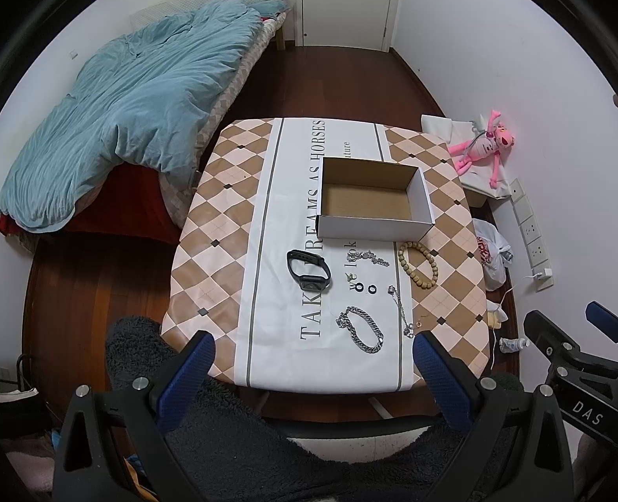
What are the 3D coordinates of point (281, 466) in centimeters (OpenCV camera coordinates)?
(-3.8, 28.0, 21.8)

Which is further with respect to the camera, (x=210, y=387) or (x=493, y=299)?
(x=493, y=299)

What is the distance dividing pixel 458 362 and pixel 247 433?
0.997 ft

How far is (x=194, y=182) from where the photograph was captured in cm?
52.3

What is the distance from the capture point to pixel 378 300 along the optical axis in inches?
13.99

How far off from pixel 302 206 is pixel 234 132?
0.924 ft

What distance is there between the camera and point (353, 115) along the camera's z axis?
1221mm

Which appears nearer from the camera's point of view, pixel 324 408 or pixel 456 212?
pixel 456 212

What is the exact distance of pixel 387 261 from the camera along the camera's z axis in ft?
1.249

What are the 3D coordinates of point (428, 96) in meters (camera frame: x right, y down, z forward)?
(0.823, -1.088, 1.274)

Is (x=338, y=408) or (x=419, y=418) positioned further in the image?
(x=338, y=408)

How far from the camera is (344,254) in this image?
386 mm

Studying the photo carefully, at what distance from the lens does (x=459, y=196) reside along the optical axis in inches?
17.25

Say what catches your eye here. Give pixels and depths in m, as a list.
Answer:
- open white cardboard box [373,199]: 0.427 m
- checkered tablecloth [217,231]: 0.404 m

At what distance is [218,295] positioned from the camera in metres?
0.358

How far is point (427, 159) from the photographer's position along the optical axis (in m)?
0.480

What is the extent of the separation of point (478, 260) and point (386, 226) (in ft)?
0.707

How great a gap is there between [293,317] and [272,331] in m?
0.036
